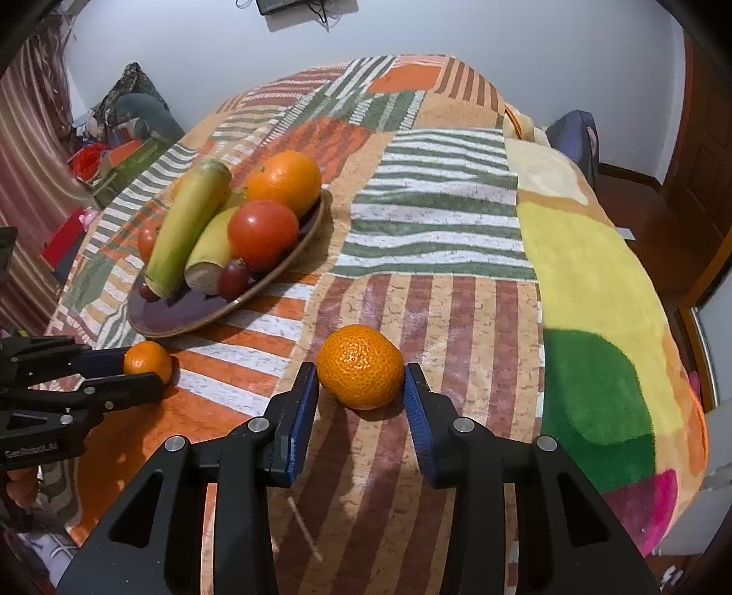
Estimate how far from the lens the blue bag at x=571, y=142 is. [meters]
around 0.827 m
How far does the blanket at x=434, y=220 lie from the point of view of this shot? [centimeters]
around 20.0 cm
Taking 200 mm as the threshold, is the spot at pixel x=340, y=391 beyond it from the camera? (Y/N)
N
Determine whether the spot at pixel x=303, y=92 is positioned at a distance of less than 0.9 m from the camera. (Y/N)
Y
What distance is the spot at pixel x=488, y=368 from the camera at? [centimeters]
around 12.1 cm
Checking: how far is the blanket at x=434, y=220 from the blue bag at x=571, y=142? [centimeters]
around 127.0 cm
